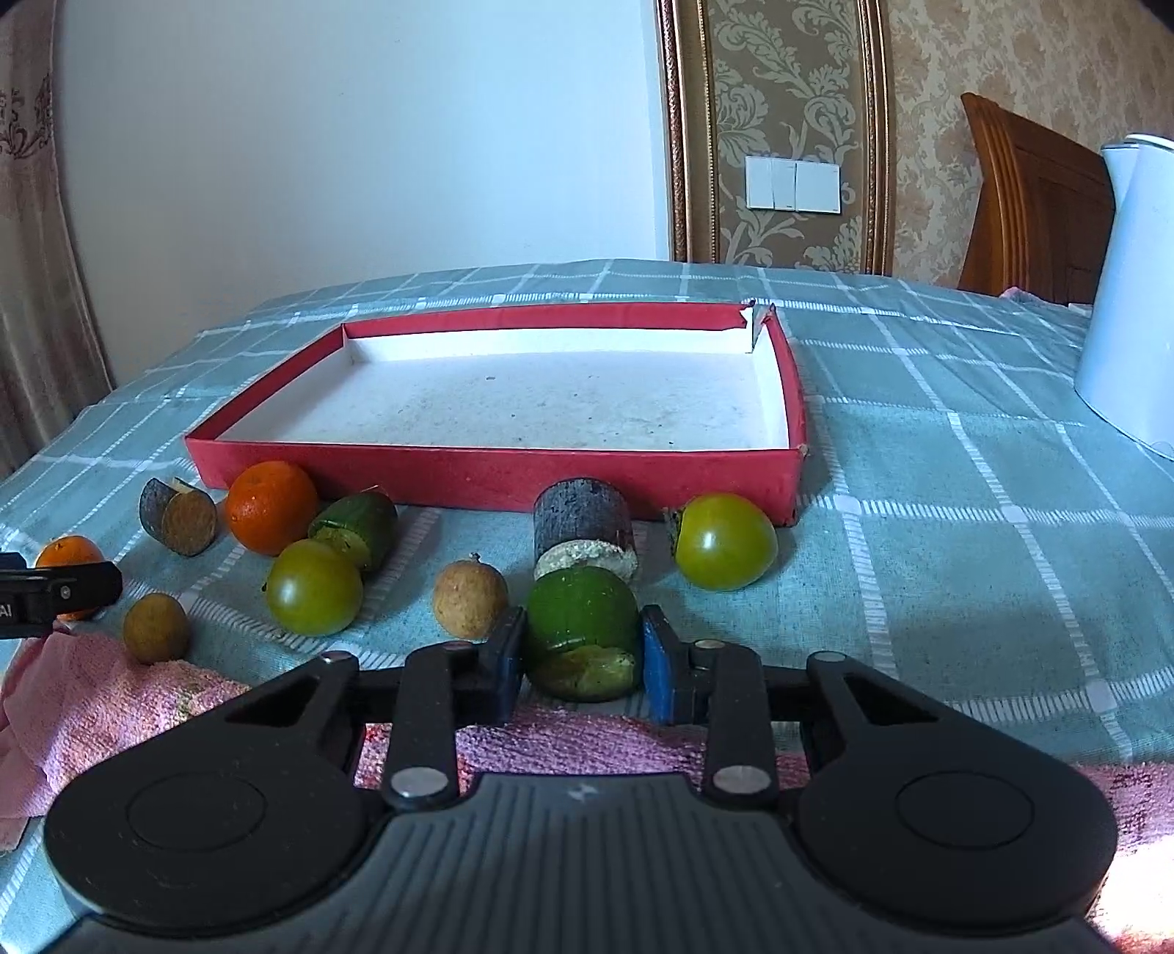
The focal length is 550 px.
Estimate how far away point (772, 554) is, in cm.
17.3
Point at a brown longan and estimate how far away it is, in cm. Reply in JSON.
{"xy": [469, 598], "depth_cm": 16.2}
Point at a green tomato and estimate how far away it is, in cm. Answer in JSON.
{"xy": [724, 540], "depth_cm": 16.9}
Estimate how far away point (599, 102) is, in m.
0.734
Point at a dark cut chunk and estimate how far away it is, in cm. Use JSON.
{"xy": [582, 531], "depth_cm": 16.6}
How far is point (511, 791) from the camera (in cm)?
5.5
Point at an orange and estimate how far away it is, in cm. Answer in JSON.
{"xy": [269, 505], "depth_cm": 20.1}
